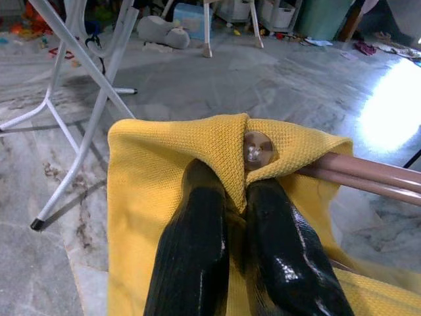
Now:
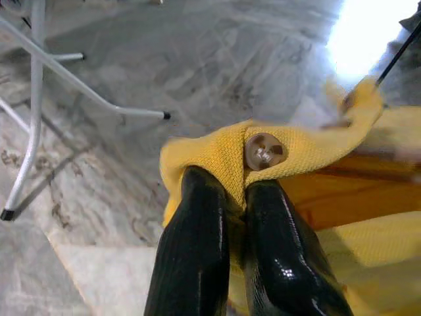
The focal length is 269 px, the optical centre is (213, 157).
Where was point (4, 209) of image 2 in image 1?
[36, 219]
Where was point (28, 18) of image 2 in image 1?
[104, 59]
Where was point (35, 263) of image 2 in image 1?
[50, 278]
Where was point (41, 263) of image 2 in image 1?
[55, 279]
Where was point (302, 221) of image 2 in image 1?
on the gripper
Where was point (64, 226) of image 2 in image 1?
[85, 247]
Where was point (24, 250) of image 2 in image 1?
[43, 262]
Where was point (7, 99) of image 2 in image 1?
[63, 118]
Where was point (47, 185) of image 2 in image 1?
[78, 203]
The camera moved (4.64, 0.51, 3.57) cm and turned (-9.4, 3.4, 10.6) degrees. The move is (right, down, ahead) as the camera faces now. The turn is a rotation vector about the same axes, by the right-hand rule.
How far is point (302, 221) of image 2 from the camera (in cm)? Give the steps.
Same point in image 1: it moves with the camera, so can't triangulate
Estimated depth ≈ 6.7 cm
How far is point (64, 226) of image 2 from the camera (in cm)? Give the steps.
Same point in image 1: (85, 247)
Lens distortion: small
Without the rotation = (85, 247) rotated by (9.4, -3.4, -10.6) degrees = (86, 225)
Shift in x = 86 - 64 = 22 px
Pixels from centre = 86 - 213 = -127 px
Depth = (focal length * move right - pixels from centre * move ahead) / shift = (269 * 4.64 - (-127) * 3.57) / 22 = (1248.16 - (-453.39)) / 22 = 1701.55 / 22 = 77.3 cm
